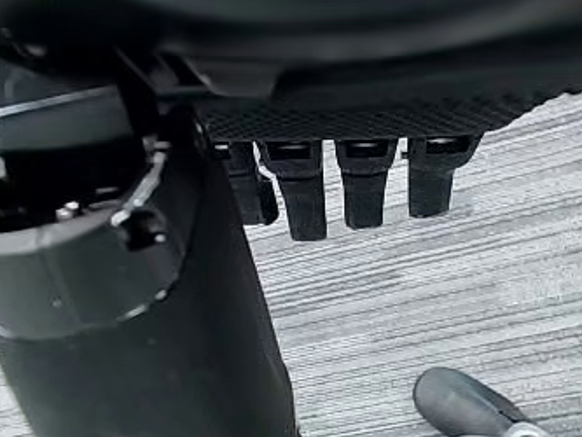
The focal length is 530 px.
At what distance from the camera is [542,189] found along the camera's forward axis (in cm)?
52.2

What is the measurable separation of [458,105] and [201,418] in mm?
54

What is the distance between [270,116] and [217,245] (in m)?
0.019

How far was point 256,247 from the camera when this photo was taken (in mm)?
578

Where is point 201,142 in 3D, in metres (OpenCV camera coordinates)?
(-0.011, -0.010, 0.070)

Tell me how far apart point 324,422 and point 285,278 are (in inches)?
6.08

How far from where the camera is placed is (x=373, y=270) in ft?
1.782

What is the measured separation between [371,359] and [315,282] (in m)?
0.099

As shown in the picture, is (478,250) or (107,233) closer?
(107,233)

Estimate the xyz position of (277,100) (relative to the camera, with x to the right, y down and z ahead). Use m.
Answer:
(-0.002, -0.014, 0.067)

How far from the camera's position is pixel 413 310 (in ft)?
1.719

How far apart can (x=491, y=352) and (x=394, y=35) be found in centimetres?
50.4

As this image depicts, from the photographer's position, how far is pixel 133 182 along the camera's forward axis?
0.211 ft

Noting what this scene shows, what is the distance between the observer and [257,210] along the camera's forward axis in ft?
0.447

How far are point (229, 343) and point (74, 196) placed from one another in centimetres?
2.7

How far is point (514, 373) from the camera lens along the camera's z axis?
488mm

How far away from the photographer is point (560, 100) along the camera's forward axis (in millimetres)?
537

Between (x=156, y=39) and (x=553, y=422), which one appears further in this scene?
(x=553, y=422)

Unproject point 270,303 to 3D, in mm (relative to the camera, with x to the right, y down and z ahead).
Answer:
(-22, 92, 561)

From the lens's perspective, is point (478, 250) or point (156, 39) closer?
point (156, 39)

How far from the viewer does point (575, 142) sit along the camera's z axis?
524 millimetres
